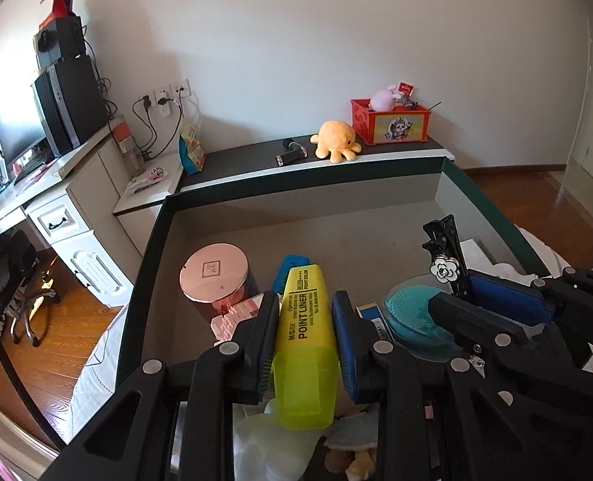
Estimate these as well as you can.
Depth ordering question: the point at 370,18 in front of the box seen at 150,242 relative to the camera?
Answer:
no
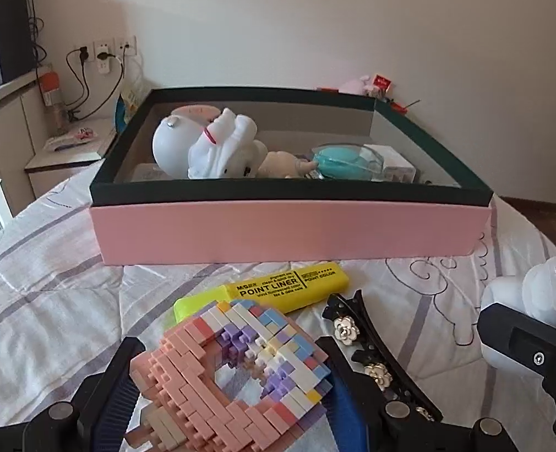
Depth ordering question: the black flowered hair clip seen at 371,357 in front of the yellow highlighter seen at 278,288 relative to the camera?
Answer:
yes
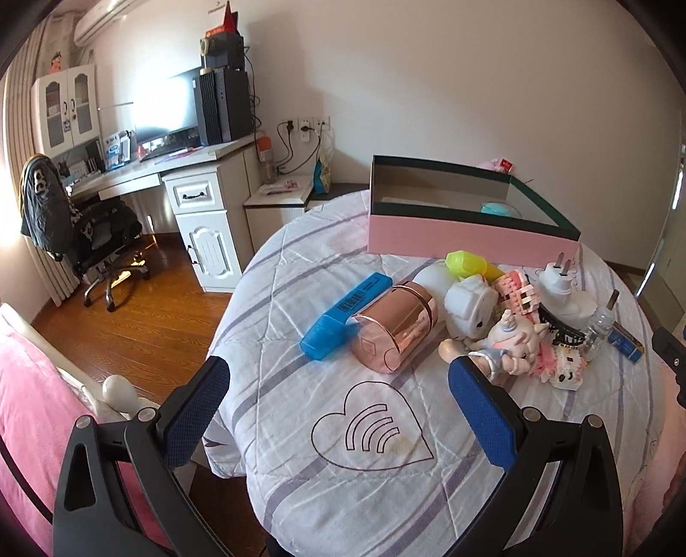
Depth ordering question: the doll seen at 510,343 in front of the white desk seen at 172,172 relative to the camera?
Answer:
yes
